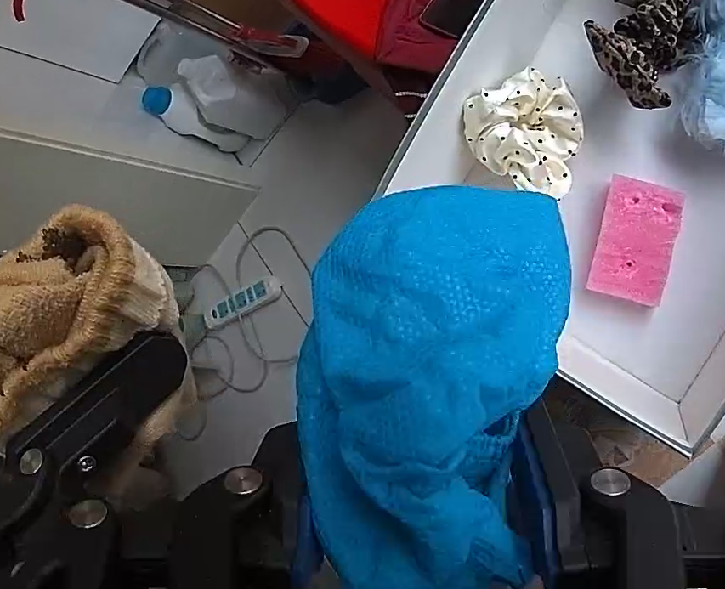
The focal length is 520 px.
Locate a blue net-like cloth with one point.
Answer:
(433, 348)

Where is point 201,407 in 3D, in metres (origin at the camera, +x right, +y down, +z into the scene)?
(-0.417, 0.292, 1.284)

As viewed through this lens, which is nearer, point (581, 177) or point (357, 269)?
point (357, 269)

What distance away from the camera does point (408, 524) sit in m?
0.071

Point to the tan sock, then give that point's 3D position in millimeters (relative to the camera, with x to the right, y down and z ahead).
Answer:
(56, 303), at (-67, 3, 100)

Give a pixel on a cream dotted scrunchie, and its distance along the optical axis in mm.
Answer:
(522, 128), 289 mm

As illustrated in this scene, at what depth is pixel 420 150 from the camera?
0.274 meters

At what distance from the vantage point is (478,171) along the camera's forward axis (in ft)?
1.098

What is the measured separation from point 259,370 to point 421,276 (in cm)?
112.8

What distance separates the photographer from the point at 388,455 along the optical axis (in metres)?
0.072

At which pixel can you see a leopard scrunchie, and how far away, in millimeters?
(647, 24), 229 millimeters

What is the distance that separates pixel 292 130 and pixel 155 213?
1.170 feet

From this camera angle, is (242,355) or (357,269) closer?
(357,269)

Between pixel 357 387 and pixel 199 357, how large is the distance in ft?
4.195

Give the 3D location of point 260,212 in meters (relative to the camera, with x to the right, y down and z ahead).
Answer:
(-0.235, -0.185, 1.175)

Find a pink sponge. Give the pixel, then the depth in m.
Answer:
(637, 240), 0.269 m

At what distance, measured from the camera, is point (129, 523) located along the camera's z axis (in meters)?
0.077

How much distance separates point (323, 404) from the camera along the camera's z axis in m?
0.085

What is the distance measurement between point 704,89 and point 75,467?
320mm

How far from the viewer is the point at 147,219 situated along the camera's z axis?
1014mm

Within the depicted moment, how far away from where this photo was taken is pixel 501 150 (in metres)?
0.279

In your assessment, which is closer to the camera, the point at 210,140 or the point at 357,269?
the point at 357,269
